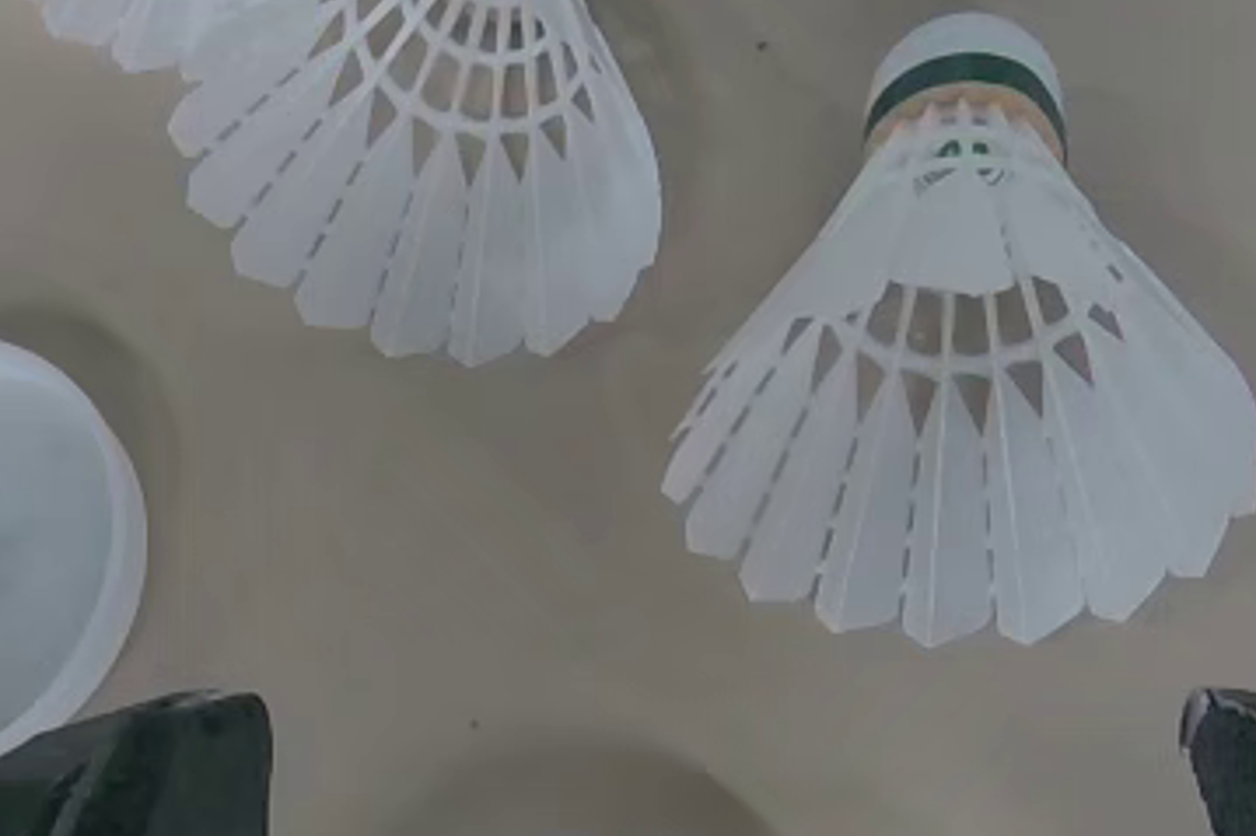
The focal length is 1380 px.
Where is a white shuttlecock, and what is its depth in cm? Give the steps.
Position in the image: (970, 421)
Edge pixels: (799, 263), (1237, 512)
Apparent size = sqrt((1237 - 799)^2 + (512 - 263)^2) = 504 px
True size: about 5.8 cm
Distance = focal length * true size / apparent size = 1380 * 5.8 / 504 = 15.9 cm
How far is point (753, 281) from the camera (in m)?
0.181
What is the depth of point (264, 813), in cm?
10.2
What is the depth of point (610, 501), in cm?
17.6
